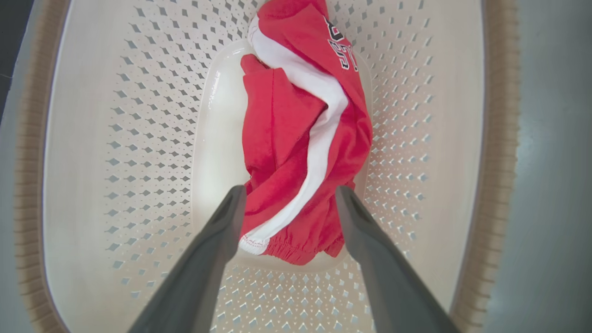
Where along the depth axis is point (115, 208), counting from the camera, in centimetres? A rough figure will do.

17

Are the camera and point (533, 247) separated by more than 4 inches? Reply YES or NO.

YES

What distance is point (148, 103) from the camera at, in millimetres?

194

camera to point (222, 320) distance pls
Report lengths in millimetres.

186

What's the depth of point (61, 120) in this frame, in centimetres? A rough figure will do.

13

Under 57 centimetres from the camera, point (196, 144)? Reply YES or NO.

YES

